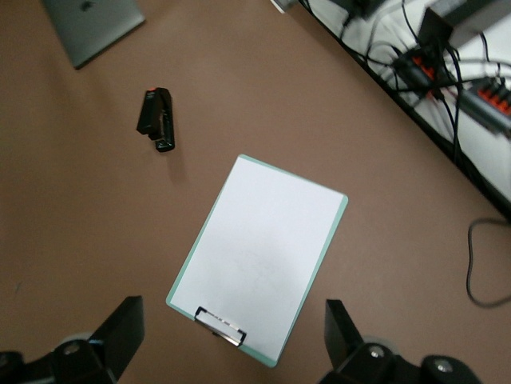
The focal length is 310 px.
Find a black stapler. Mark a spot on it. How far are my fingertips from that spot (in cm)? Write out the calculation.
Where the fingertips would meet: at (237, 306), depth ≈ 16.4 cm
Black stapler: at (157, 120), depth ≈ 58.7 cm
Ahead = object depth - fingertip depth = 58.7 - 16.4 = 42.3 cm
Right of the fingertips ≈ -17.9 cm
Down from the fingertips ≈ -19.9 cm
Distance = sqrt(ahead^2 + right^2 + down^2) = sqrt(42.3^2 + (-17.9)^2 + (-19.9)^2) = 50.1 cm
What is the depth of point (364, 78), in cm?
59.3
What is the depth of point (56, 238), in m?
0.64
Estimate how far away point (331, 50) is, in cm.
62.4
